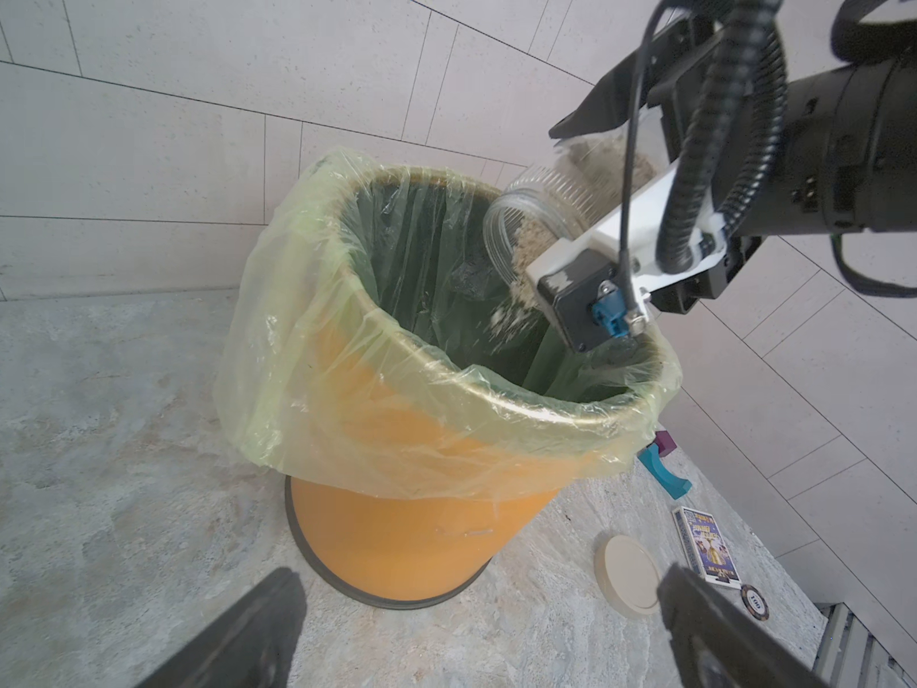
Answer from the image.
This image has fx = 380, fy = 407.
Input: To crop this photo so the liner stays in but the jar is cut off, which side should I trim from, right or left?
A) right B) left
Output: A
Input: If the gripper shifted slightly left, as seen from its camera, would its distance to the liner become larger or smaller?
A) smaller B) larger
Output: A
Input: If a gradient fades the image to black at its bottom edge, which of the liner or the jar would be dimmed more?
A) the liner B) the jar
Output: A
